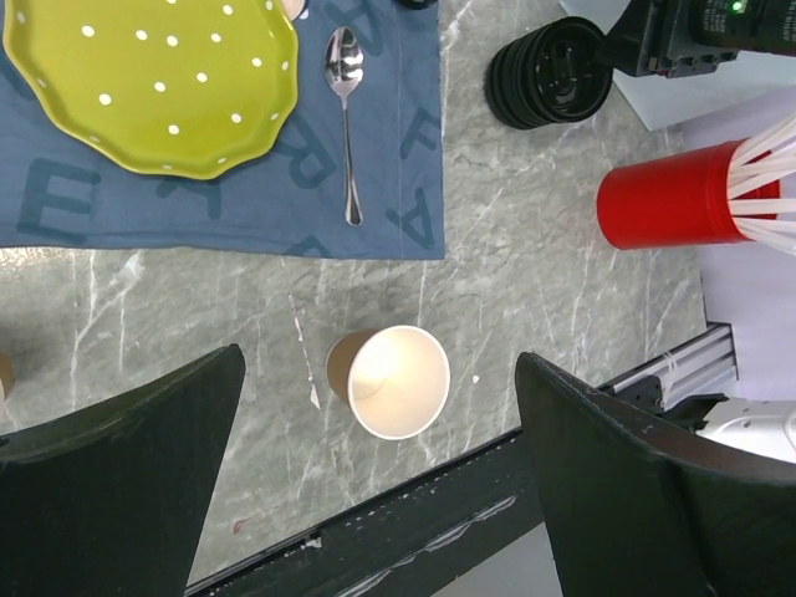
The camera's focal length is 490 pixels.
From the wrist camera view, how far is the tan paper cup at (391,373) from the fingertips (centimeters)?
32.1 centimeters

